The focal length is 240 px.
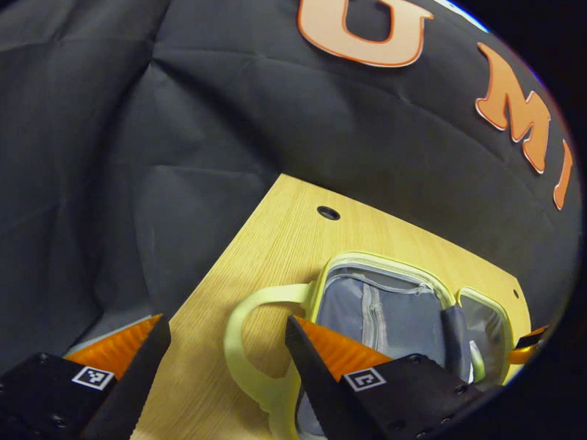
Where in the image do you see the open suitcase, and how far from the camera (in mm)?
[384, 319], 258 mm

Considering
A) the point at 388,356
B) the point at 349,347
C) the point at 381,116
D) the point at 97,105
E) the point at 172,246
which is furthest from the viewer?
the point at 172,246

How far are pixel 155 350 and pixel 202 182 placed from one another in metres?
0.560

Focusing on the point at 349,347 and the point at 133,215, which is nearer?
the point at 349,347

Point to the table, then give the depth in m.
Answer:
[274, 246], 0.371 m

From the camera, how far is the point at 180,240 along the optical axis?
0.631 m

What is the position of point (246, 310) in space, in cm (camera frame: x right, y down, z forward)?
(-4.0, 9.6, 20.0)

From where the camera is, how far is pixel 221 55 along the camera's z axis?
409mm

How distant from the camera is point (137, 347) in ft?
0.256

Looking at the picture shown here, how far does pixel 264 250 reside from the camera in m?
0.353

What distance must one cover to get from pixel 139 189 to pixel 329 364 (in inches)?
24.59

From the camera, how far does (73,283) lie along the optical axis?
38.8 centimetres

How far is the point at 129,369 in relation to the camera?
0.059 metres

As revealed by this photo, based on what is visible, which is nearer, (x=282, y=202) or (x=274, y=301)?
(x=274, y=301)

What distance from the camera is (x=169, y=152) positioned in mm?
518

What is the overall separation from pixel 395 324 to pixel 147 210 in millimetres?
638

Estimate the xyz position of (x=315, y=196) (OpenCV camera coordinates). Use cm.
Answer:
(5.5, -6.6, 58.3)

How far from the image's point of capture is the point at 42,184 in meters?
0.241

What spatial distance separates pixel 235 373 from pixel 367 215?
0.514 m
